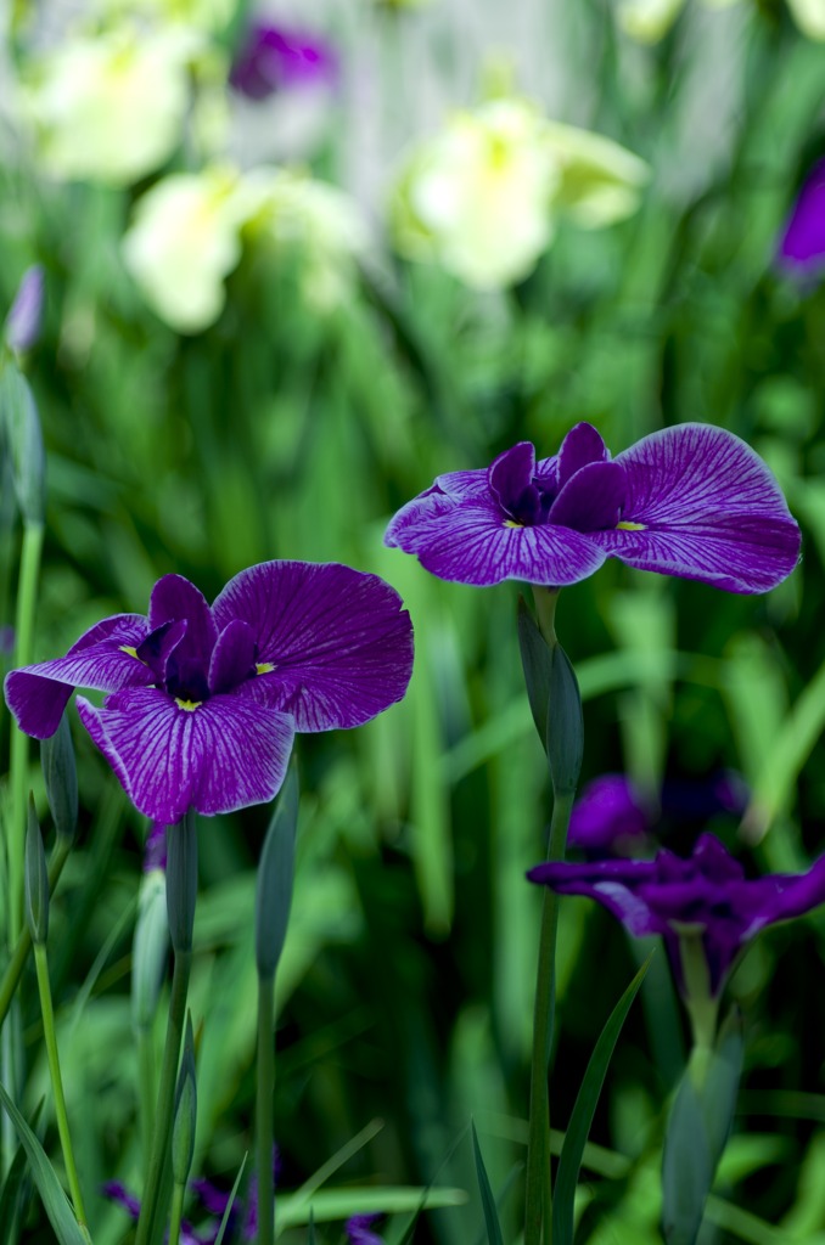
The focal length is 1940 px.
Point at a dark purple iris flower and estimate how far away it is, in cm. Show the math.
Location: (609, 513)
Endpoints: (392, 520), (784, 510)
Span in pixels = √((784 - 392)² + (520 - 510)²) = 392 px
Real span ≈ 13.2 cm
Depth = focal length · real span / span in pixels = 1940 · 13.2 / 392 = 65.3 cm
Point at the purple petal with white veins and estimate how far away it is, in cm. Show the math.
Location: (190, 753)
Endpoints: (93, 737), (287, 762)
Span in pixels = √((287 - 93)² + (762 - 737)²) = 196 px
Real span ≈ 6.2 cm
Depth = focal length · real span / span in pixels = 1940 · 6.2 / 196 = 61.4 cm
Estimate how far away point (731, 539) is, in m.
0.648
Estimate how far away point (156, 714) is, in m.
0.632
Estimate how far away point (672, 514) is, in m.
0.664
